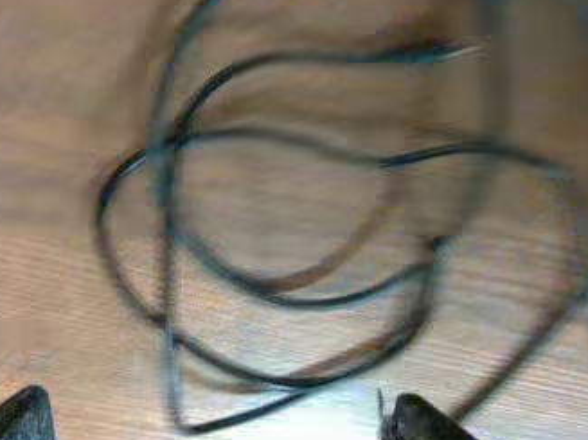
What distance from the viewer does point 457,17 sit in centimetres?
19.8

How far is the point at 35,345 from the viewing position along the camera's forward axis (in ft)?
0.58

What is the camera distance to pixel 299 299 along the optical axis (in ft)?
0.67

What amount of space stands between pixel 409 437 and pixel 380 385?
135mm

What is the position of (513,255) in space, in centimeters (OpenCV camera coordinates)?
(8.1, 1.3, 22.6)

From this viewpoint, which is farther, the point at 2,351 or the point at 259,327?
the point at 259,327

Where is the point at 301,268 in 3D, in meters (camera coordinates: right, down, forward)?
(0.002, 0.016, 0.200)

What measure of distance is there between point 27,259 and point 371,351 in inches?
4.84

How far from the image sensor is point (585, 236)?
0.23m

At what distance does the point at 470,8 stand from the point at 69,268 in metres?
0.15

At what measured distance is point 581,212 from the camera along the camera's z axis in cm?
23.1

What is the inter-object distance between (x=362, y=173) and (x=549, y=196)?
76 millimetres

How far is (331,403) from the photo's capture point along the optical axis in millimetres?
216

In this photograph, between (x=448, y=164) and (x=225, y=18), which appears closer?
(x=225, y=18)

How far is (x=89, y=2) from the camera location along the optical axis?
0.529ft

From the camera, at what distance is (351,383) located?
21.7 cm

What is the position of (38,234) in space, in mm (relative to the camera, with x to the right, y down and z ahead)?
(-78, 4, 171)

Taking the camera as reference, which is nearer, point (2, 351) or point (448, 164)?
point (2, 351)

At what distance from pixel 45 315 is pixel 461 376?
154 mm

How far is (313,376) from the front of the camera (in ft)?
0.69

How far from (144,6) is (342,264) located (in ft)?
0.35
